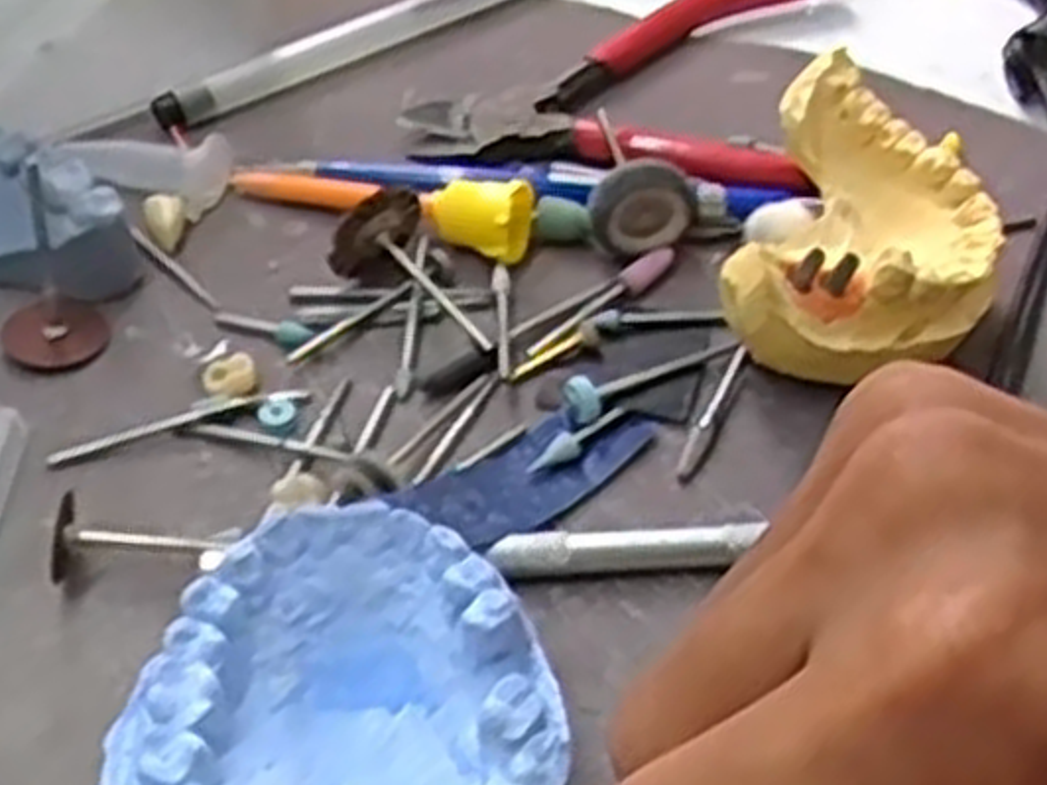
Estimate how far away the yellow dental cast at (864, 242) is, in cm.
31.4
